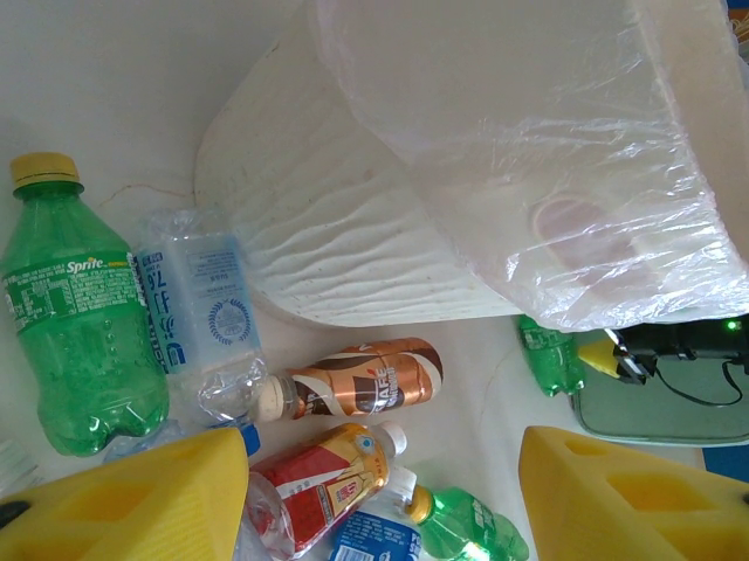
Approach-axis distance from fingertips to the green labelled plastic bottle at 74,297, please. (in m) 0.129 m
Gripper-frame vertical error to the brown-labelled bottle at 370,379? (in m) 0.150 m down
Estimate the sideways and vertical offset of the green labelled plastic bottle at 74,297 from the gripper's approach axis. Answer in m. 0.151 m left, then 0.033 m down
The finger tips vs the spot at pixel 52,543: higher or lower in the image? higher
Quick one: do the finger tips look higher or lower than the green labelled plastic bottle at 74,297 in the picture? lower
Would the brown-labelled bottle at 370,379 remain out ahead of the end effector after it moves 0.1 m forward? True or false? true
